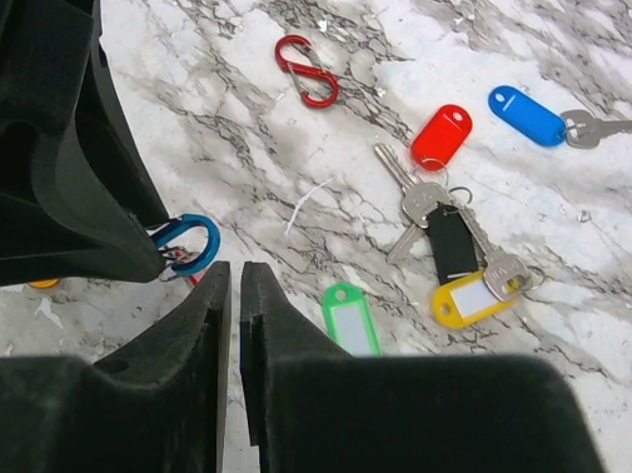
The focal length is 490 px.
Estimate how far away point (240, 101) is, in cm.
28.1
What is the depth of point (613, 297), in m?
0.255
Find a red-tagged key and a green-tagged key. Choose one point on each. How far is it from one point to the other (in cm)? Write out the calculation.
Red-tagged key: pixel (442, 135), depth ≈ 27.5 cm
Green-tagged key: pixel (348, 319), depth ≈ 24.3 cm
Difference across the image ≈ 11.2 cm
Depth difference = 27.5 - 24.3 = 3.2 cm
Straight-line distance = √(difference across the image² + depth difference²) = √(11.2² + 3.2²) = 11.6 cm
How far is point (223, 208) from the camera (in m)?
0.260
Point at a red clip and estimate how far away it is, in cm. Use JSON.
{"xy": [295, 69], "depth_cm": 28.3}
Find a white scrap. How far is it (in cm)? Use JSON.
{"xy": [317, 188], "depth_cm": 26.6}
